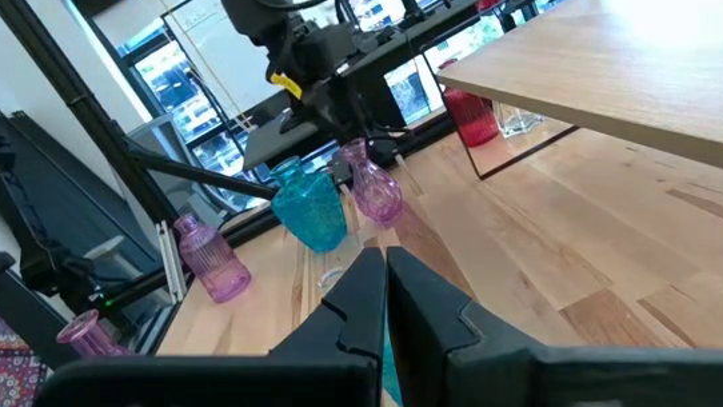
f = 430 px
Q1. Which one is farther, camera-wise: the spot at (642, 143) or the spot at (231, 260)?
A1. spot at (231, 260)

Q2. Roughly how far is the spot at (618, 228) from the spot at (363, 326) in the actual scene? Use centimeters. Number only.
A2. 36.2

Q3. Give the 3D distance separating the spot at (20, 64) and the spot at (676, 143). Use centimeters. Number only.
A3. 376.2

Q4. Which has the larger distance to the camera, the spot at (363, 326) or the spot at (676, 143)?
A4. spot at (676, 143)

